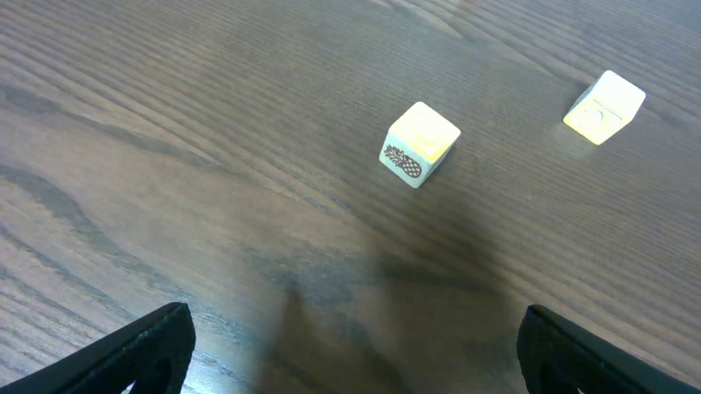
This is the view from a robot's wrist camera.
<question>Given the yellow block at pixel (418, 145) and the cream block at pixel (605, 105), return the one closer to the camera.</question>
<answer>the yellow block</answer>
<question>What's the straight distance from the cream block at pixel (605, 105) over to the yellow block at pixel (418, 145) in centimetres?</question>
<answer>roughly 13.2 centimetres</answer>
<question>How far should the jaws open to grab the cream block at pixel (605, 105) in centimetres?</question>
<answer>roughly 3.1 centimetres</answer>
